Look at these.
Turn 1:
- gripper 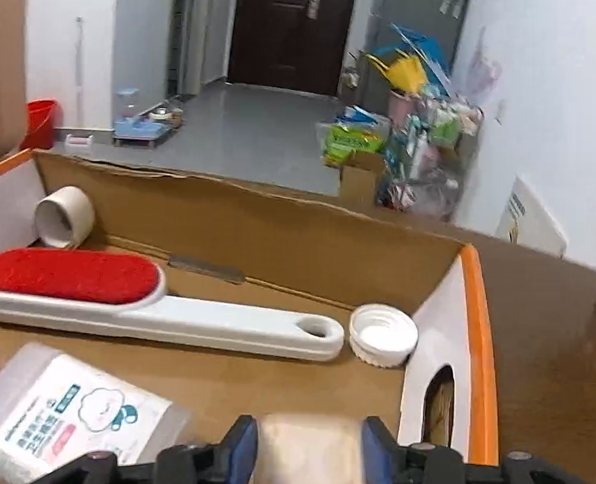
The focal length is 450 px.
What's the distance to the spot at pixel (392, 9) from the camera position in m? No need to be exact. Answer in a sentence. Its depth is about 2.4 m.
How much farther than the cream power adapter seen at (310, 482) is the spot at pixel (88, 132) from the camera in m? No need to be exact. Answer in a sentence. The gap is 2.5 m.
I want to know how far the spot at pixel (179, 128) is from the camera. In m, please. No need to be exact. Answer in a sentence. I'd estimate 3.0 m.
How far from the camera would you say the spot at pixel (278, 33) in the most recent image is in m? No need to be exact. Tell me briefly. Depth: 4.2 m.
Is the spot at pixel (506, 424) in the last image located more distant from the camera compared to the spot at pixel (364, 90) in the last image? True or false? false
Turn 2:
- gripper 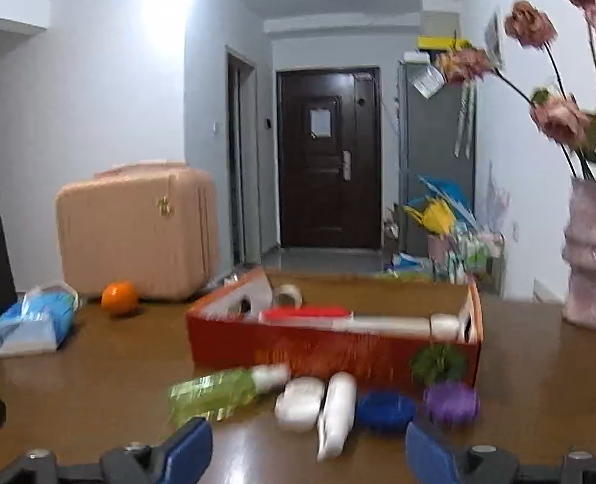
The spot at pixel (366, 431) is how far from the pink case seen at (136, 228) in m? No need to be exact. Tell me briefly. About 0.6 m.
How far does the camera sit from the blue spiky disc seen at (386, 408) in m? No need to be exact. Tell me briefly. Looks like 0.4 m.
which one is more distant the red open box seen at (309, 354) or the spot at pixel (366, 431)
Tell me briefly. The red open box seen at (309, 354), by depth.
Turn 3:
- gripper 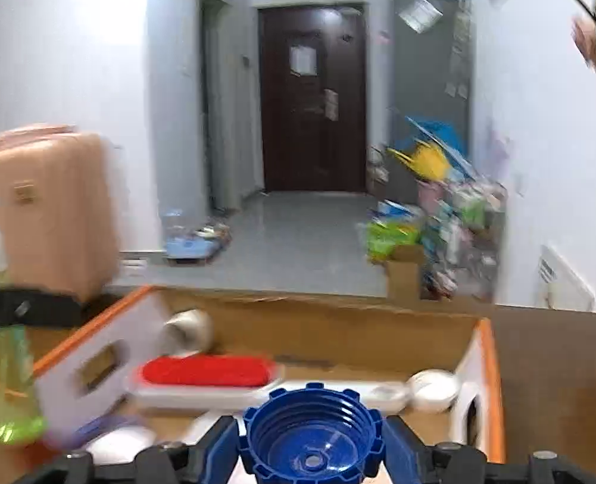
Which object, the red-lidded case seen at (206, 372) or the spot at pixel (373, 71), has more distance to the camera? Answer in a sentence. The spot at pixel (373, 71) is farther.
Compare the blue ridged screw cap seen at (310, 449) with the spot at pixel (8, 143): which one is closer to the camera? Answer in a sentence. It looks like the blue ridged screw cap seen at (310, 449) is nearer.
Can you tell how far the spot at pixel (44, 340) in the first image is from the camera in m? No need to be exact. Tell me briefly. Close to 0.2 m.
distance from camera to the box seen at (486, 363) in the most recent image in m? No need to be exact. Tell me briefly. Depth: 0.3 m.
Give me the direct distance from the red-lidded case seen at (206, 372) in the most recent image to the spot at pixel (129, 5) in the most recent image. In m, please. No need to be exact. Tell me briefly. 2.8 m
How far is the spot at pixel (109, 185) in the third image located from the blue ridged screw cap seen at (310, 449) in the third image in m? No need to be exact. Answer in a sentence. The distance is about 0.5 m.
